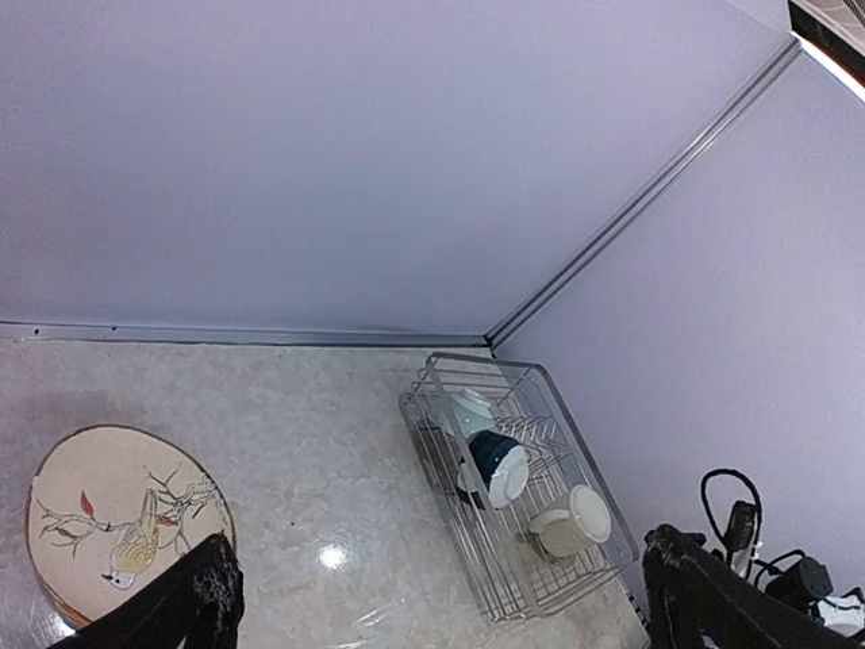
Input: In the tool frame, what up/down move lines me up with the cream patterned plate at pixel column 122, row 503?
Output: 20.3 centimetres down
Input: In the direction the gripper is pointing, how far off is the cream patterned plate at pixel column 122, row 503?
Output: around 17.5 centimetres
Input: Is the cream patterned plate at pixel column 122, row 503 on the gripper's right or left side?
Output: left
